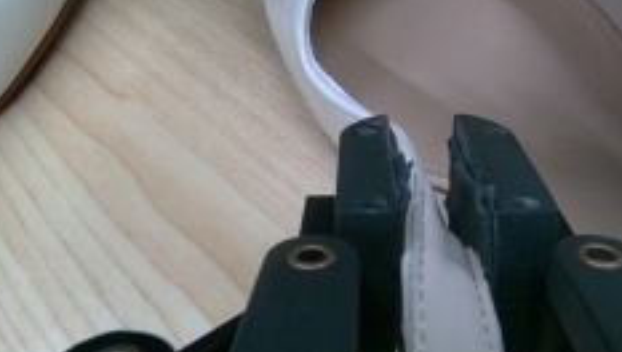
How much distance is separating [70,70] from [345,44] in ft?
0.337

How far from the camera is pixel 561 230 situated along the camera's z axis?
74 mm

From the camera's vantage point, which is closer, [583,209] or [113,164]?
[583,209]

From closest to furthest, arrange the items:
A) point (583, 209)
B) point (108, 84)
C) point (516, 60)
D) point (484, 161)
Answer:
point (484, 161) < point (583, 209) < point (516, 60) < point (108, 84)

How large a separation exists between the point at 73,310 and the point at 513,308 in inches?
5.57

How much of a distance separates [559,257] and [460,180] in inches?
0.89

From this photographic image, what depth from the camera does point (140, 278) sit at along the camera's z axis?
17.4 centimetres

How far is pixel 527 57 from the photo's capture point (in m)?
0.152

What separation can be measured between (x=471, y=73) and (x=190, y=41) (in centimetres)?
9.6

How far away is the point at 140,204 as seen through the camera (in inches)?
7.20

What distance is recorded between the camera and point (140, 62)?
202mm

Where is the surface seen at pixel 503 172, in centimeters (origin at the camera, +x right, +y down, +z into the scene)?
(2.8, -0.1, 8.3)

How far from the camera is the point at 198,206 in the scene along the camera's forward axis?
17.5cm

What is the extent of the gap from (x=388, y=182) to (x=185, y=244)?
103mm

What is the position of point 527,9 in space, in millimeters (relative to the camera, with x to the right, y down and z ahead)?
(60, -47, 154)

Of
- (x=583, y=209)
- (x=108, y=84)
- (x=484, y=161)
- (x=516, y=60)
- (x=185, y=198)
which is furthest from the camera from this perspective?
(x=108, y=84)

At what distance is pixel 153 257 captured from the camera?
6.90 inches

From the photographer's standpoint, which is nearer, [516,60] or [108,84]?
[516,60]

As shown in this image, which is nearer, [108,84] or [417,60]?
[417,60]

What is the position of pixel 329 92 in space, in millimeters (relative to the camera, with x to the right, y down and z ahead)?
(5, -21, 141)

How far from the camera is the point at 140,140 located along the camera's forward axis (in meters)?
0.191

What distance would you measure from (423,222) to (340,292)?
0.026 m

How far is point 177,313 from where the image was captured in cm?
16.7
